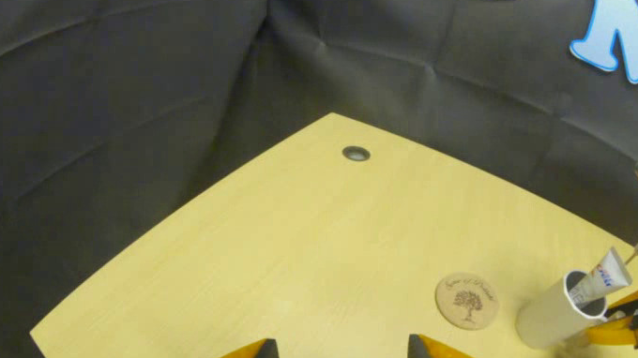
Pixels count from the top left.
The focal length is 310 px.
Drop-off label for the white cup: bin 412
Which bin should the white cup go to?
Bin 412
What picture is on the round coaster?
A dark tree
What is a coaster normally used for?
It protects a surface from drinks placed on it.
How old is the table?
I can't tell the table's age from a photo.
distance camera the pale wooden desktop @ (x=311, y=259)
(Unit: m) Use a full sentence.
The range from the camera to the pale wooden desktop @ (x=311, y=259) is 0.397 m.
